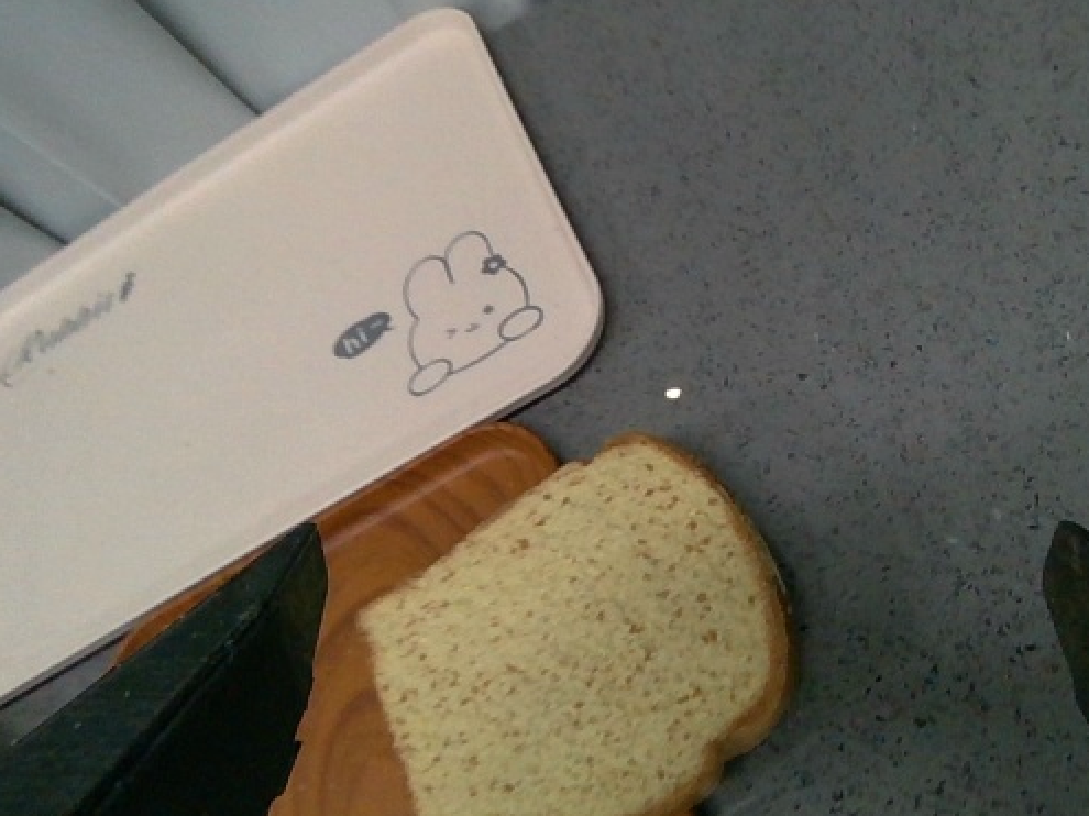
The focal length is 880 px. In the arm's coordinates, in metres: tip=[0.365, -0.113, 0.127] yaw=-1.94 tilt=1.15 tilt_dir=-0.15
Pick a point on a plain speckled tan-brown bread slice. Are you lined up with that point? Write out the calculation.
Plain speckled tan-brown bread slice: pixel (577, 669)
Going straight down, the gripper lands at: (906, 770)
Offset right in the picture ≈ -0.088 m
Offset up in the picture ≈ 0.027 m
Picture right, in the arm's axes = (cos(yaw), sin(yaw)) = (cos(-1.94), sin(-1.94)) = (-0.361, -0.933)
Picture up, in the arm's axes = (-sin(yaw), cos(yaw)) = (0.933, -0.361)
Move = offset right · picture right + offset up · picture up = -0.088 · (-0.361, -0.933) + 0.027 · (0.933, -0.361) = (0.057, 0.072) m
Target = tip + move = (0.365, -0.113) + (0.057, 0.072) = (0.422, -0.041) m
Length of the move = √(0.057² + 0.072²) = 0.092 m
Lined up (within 0.02 m)? 0.092 ≥ 0.02, so no
